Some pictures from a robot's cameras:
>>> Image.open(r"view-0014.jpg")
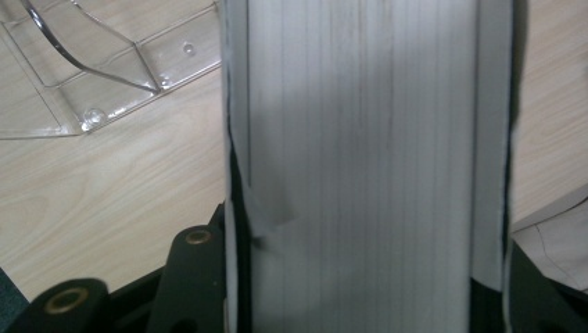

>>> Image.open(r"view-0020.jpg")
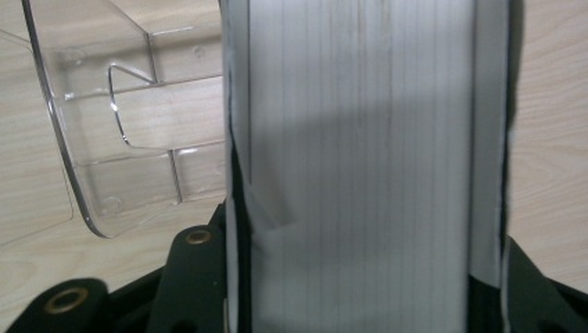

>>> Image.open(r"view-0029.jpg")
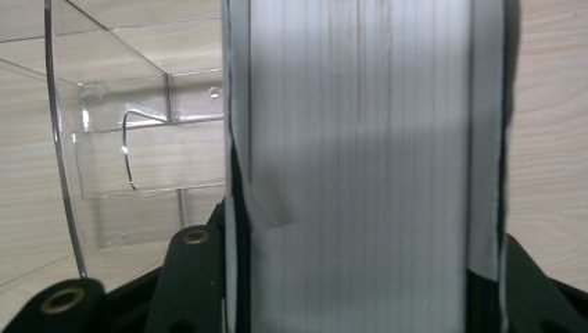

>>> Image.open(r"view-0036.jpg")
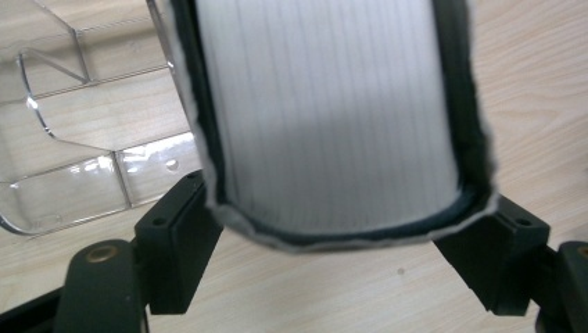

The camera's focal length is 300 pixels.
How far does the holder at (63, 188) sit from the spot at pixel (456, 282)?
34.6 centimetres
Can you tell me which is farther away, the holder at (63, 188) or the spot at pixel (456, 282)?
the spot at pixel (456, 282)
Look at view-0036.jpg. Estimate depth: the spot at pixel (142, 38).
23.6 centimetres
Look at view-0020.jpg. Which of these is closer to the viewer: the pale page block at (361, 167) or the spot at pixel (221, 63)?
the pale page block at (361, 167)
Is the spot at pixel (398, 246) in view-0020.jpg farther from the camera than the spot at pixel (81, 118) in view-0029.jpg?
no
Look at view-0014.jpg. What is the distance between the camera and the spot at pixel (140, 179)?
27.3 centimetres
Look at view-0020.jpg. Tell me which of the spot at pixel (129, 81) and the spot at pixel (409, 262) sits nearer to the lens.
the spot at pixel (409, 262)
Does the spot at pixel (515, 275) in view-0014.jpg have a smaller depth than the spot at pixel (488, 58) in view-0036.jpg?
yes
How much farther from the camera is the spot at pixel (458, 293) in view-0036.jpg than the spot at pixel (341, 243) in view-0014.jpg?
21.3 centimetres
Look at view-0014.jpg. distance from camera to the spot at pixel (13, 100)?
25.2 centimetres
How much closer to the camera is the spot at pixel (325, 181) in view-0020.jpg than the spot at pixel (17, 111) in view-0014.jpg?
18.9 centimetres
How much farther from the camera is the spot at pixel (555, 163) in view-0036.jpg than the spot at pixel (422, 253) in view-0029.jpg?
23.1 centimetres
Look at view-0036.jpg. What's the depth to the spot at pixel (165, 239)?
6.7 centimetres
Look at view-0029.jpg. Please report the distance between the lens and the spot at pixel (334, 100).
6.5 centimetres
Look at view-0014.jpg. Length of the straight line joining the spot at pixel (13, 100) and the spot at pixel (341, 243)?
31.8 centimetres
